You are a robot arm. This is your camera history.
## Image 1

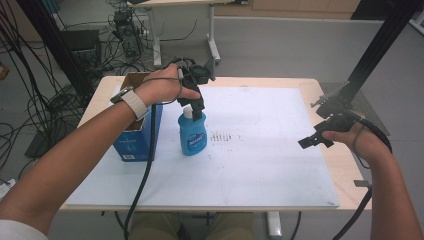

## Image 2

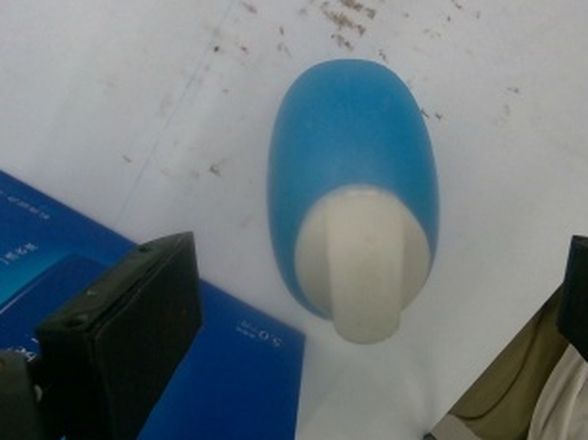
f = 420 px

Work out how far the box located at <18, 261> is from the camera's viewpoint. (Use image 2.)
Maybe 233 mm.
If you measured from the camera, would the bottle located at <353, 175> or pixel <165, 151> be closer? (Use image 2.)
The bottle located at <353, 175> is nearer.
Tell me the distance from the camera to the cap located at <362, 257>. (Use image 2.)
The depth is 91 mm.
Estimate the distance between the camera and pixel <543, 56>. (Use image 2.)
254 mm, roughly.
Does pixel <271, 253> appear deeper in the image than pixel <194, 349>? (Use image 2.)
yes
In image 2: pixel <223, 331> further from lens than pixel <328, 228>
yes
